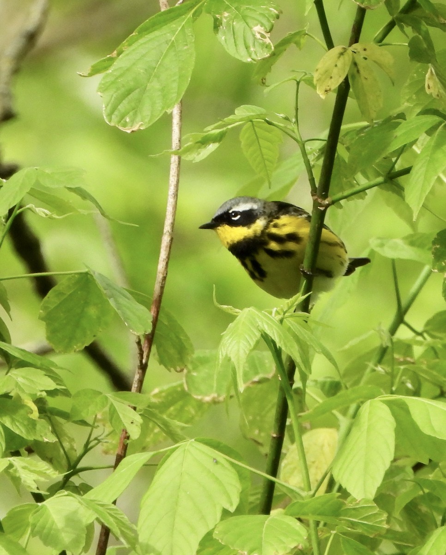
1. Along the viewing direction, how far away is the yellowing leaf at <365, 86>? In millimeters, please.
The depth is 673mm.
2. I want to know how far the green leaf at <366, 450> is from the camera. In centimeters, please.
Roughly 60.6cm from the viewpoint.
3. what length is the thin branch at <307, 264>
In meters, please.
0.318m, roughly.
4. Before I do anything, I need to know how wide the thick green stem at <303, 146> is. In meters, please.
0.003m
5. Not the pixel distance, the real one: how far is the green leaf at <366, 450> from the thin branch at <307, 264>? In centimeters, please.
About 14.4cm apart.
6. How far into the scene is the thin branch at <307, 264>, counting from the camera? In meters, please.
Around 0.704m.
